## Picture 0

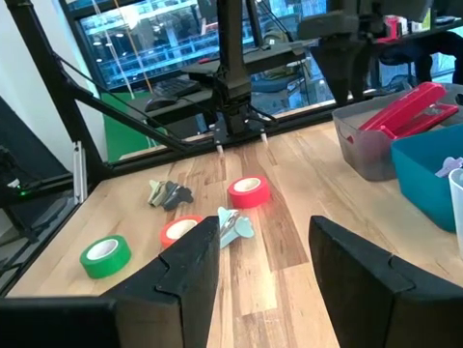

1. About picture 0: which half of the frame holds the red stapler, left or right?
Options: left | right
right
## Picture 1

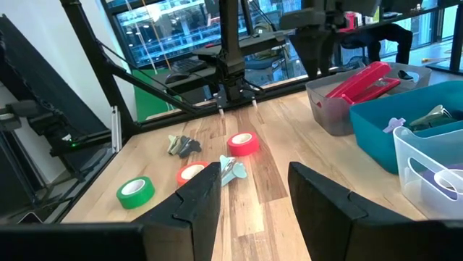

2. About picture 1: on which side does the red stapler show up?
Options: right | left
right
